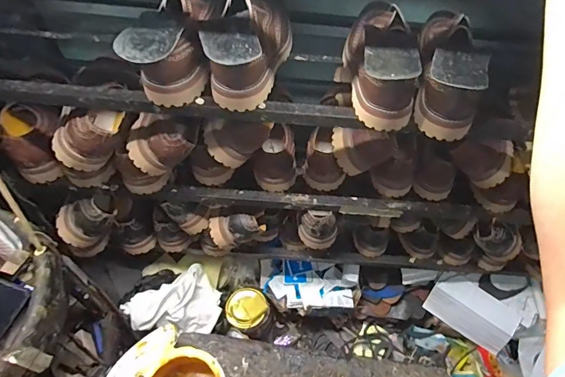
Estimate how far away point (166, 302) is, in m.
0.876
